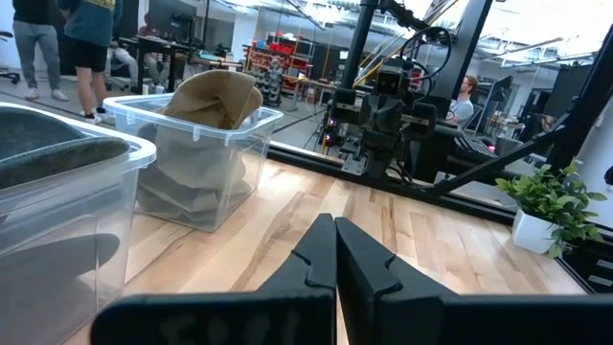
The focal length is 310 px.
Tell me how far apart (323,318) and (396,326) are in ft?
0.072

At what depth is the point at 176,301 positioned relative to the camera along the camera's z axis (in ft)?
0.116

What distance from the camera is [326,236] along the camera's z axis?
3.40 inches

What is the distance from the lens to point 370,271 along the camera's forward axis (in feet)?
0.222

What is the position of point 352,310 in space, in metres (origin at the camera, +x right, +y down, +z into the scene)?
(0.011, 0.034, 0.078)

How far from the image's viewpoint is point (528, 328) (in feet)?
0.122

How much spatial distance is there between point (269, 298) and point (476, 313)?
0.024 meters

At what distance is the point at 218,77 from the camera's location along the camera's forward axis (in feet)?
1.390

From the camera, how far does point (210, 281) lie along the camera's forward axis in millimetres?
299

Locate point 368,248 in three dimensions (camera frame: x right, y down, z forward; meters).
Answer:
(0.015, 0.019, 0.079)

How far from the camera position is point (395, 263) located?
7.1cm

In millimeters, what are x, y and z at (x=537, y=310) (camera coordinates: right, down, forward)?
(27, 16, 36)

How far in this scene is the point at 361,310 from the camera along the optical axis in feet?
0.233

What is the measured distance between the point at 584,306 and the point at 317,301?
0.104 ft

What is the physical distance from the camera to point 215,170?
0.409 metres
